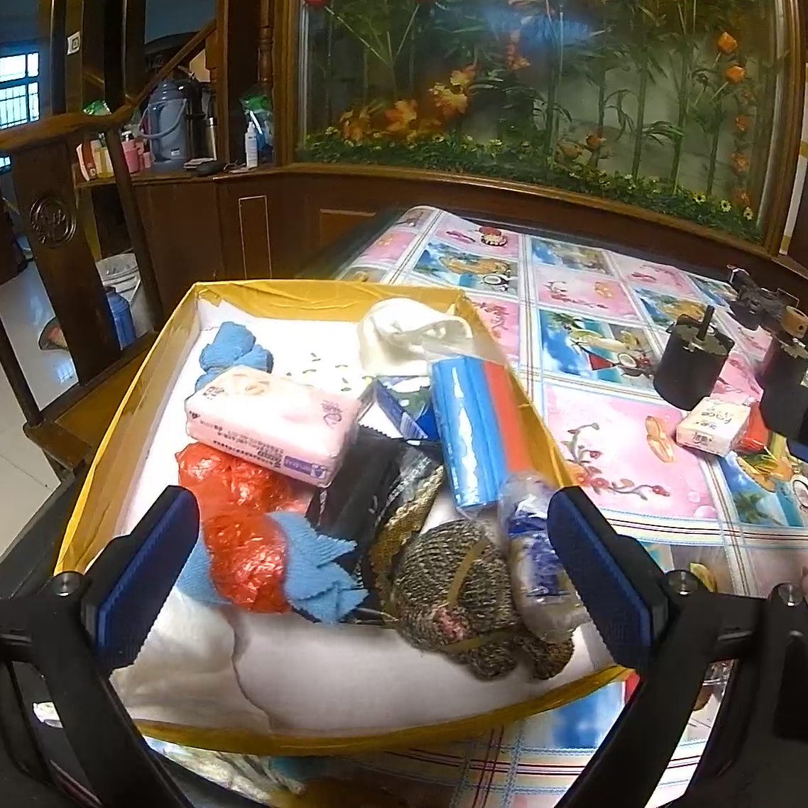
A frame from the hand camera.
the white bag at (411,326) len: 3in
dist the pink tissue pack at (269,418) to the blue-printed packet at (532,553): 5in
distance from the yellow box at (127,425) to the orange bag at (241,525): 5in
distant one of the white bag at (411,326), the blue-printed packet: the white bag
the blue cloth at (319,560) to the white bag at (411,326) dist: 7in
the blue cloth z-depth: 5in
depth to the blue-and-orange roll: 8in
